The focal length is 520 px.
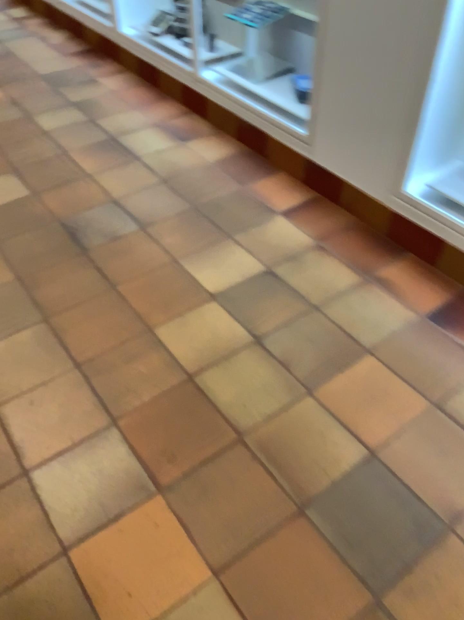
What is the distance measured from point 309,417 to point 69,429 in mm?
665

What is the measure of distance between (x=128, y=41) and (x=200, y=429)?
2.66 metres

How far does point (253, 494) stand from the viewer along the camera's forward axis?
51.6 inches

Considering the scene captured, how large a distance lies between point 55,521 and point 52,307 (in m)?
0.75

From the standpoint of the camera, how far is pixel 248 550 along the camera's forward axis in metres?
1.21

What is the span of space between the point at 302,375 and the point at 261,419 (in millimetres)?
199

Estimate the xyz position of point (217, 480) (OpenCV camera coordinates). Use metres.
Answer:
(-0.04, 0.43, 1.34)

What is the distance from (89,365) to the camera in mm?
1596

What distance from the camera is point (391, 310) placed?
1.76 meters

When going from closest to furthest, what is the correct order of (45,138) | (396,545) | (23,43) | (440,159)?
(396,545) < (440,159) < (45,138) < (23,43)

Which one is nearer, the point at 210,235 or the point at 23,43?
the point at 210,235

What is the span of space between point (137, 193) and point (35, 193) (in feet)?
1.47

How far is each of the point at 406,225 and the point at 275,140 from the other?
0.78m

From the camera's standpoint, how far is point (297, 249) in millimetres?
1991

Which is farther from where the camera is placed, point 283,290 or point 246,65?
point 246,65

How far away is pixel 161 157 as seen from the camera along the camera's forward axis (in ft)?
8.17

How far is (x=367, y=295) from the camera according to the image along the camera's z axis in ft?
5.94

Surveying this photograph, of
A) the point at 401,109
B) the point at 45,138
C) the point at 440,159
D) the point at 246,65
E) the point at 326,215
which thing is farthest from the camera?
the point at 246,65

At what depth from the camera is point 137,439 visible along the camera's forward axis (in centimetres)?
142

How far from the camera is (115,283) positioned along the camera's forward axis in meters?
1.86

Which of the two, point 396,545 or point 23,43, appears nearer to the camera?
point 396,545

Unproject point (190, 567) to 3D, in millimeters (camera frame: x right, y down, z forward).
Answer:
(-93, 582, 1187)

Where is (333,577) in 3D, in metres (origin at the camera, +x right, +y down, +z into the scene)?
(0.23, 0.60, 1.17)
